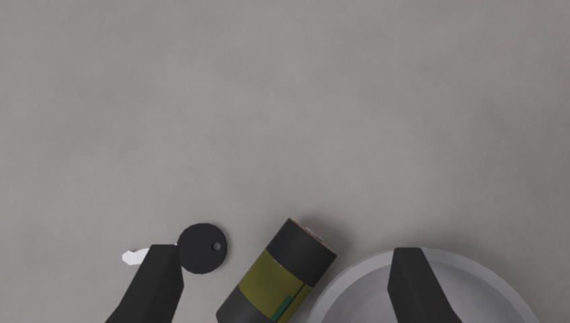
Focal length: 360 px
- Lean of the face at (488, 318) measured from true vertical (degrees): 35
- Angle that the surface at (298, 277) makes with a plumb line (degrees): 71
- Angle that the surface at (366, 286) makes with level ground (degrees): 41
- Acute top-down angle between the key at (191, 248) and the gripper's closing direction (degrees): 16
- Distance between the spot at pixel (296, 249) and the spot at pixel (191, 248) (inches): 2.1
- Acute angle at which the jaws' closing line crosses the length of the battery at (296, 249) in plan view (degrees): 53
